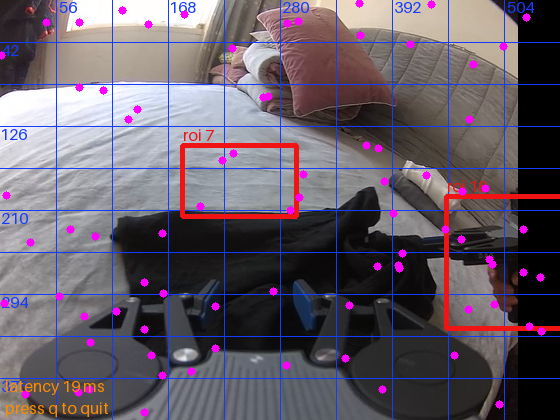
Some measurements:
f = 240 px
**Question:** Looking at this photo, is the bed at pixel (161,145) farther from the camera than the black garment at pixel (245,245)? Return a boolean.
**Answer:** True

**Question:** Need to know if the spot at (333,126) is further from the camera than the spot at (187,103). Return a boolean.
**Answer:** True

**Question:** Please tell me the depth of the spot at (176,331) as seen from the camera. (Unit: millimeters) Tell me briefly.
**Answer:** Around 71 mm.

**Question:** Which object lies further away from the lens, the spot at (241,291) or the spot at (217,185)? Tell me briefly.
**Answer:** That would be the spot at (217,185).

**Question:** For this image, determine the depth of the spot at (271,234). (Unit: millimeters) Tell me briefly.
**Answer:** Close to 265 mm.

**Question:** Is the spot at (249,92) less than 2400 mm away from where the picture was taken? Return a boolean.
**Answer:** True

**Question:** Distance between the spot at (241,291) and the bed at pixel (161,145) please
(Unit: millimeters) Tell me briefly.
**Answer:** Around 350 mm.

